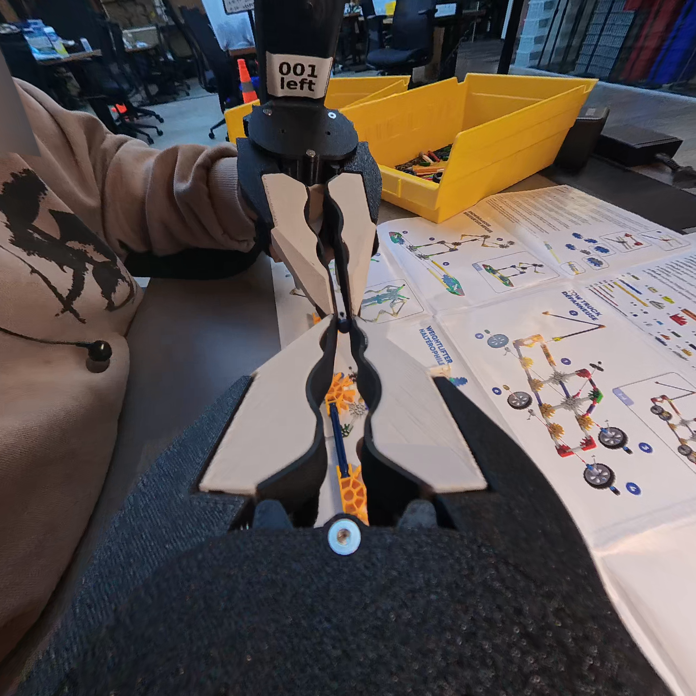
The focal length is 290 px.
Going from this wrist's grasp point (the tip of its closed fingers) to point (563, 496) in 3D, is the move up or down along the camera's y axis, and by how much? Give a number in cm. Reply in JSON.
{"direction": "down", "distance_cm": 10.0}

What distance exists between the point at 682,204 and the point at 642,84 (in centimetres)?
494.4

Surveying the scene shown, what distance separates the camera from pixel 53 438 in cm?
17.2

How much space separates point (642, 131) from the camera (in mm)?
456

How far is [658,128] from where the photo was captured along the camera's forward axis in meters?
2.375

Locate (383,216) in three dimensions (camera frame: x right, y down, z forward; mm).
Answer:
(50, -184, 411)

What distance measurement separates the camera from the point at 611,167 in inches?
17.49

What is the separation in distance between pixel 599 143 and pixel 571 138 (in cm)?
7.3

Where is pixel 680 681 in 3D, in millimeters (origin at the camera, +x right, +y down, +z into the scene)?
(138, 138, 121)

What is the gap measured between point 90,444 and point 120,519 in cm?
19.2

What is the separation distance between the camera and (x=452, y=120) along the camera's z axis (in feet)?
1.744

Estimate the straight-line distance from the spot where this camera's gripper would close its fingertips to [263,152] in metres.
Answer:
0.125

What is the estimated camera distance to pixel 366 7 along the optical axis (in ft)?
10.613

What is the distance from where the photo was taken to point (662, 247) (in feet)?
0.988

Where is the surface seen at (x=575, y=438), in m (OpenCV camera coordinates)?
(0.148, 0.059, 0.189)

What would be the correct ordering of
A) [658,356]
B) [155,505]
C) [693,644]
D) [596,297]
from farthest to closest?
1. [596,297]
2. [658,356]
3. [693,644]
4. [155,505]

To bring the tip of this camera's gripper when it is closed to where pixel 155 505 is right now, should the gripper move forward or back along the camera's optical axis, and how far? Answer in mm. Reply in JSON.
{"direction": "back", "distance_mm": 93}

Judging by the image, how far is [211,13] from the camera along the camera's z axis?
1.906m

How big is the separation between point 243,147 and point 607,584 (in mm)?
313

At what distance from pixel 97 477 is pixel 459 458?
0.789ft

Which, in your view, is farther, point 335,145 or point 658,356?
point 658,356

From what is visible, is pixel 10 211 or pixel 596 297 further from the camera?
pixel 596 297

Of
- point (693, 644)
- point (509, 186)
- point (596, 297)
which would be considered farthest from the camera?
point (509, 186)

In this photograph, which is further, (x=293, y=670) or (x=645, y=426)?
(x=645, y=426)

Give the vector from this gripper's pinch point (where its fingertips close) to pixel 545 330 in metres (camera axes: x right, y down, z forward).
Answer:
(0.168, 0.000, 0.096)

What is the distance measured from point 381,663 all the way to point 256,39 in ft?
0.822

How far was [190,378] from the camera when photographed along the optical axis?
9.99 inches
